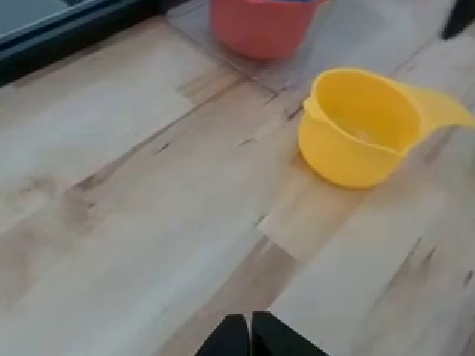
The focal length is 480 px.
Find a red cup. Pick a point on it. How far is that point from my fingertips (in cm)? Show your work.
Where the fingertips would meet: at (247, 335), depth ≈ 11.0 cm
Red cup: at (253, 20), depth ≈ 34.5 cm
Forward = object depth - fingertip depth = 34.5 - 11.0 = 23.5 cm
Right of the fingertips ≈ 2.7 cm
Down from the fingertips ≈ -18.5 cm
Distance = sqrt(forward^2 + right^2 + down^2) = sqrt(23.5^2 + 2.7^2 + (-18.5)^2) = 30.0 cm
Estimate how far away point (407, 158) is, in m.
0.353
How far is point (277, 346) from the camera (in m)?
0.086
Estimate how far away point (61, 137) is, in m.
0.304
